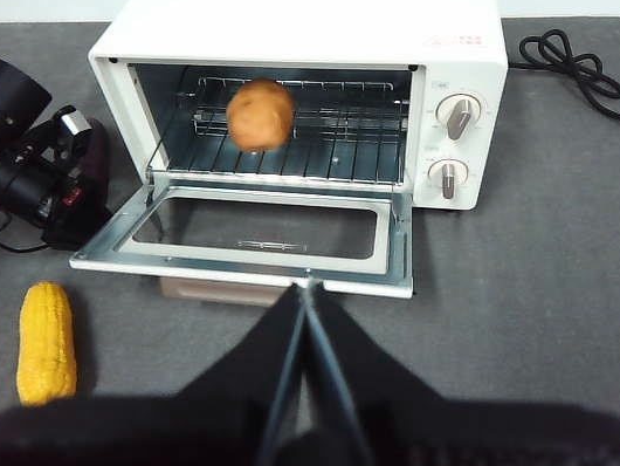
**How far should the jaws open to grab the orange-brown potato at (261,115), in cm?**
6.7 cm.

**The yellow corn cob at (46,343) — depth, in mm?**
452 mm.

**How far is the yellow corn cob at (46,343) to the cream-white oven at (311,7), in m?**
0.381 m.

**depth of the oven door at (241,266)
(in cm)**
45.7 cm.

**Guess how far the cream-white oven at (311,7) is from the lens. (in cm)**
49.7 cm.

